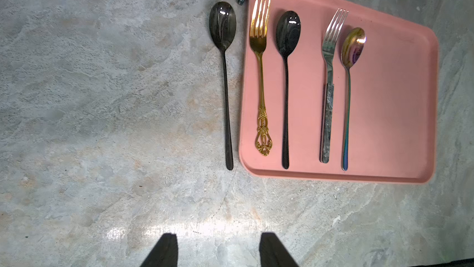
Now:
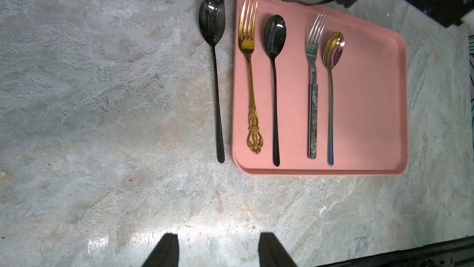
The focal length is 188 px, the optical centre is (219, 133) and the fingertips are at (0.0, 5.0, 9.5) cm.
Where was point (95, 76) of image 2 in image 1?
[108, 85]
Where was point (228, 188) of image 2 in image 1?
[236, 196]
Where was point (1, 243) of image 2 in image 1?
[25, 242]
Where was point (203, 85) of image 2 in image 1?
[213, 91]
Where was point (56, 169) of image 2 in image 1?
[72, 174]
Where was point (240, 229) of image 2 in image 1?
[248, 236]
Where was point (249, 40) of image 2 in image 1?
[261, 38]
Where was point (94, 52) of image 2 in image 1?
[107, 62]
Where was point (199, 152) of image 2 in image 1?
[208, 159]
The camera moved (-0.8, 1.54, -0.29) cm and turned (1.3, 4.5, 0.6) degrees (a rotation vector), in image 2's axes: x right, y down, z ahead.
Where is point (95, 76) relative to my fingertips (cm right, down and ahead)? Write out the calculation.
In image 1: (108, 85)
Lens distortion: small
With the camera's turn undone = (108, 85) rotated by (-1.3, -4.5, -0.6) degrees = (87, 88)
Disparity in y = 88 - 76 = 12 px
Pixels from centre = 88 - 133 = -45 px
Depth = (focal length × move down - pixels from centre × move ahead) / disparity = (188 × 1.54 - (-45) × (-0.29)) / 12 = (289.52 - 13.05) / 12 = 276.47 / 12 = 23.0 cm
Right of the camera ≈ -15.2 cm
Down from the camera ≈ -6.6 cm
Offset = (right, down, depth) - fingertips = (-15.2, -6.6, 23.0) - (0.0, 5.0, 9.5) = (-15.2, -11.6, 13.5) cm
Between the fingers? no
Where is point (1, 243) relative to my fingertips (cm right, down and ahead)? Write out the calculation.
In image 1: (25, 242)
Lens distortion: small
With the camera's turn undone = (25, 242) rotated by (-1.3, -4.5, -0.6) degrees = (-10, 261)
Disparity in y = 261 - 243 = 18 px
Pixels from centre = 261 - 133 = 128 px
Depth = (focal length × move down - pixels from centre × move ahead) / disparity = (188 × 1.54 - 128 × (-0.29)) / 18 = (289.52 - (-37.12)) / 18 = 326.64 / 18 = 18.1 cm
Right of the camera ≈ -21.2 cm
Down from the camera ≈ 10.0 cm
Offset = (right, down, depth) - fingertips = (-21.2, 10.0, 18.1) - (0.0, 5.0, 9.5) = (-21.2, 5.0, 8.6) cm
Between the fingers? no
